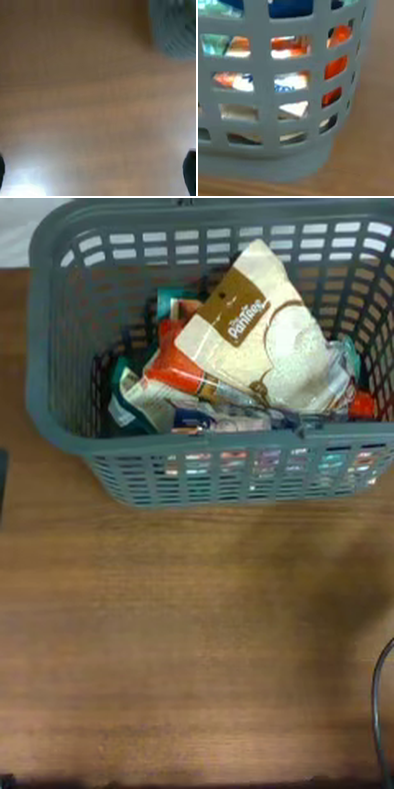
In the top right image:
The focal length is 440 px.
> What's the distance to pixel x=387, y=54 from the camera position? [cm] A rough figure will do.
44 cm
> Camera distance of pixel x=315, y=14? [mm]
212 mm
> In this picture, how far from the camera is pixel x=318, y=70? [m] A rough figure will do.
0.24 m
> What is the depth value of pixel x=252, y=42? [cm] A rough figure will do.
22 cm
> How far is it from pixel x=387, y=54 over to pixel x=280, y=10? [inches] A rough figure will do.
10 in
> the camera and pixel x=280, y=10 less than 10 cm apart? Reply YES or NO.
NO
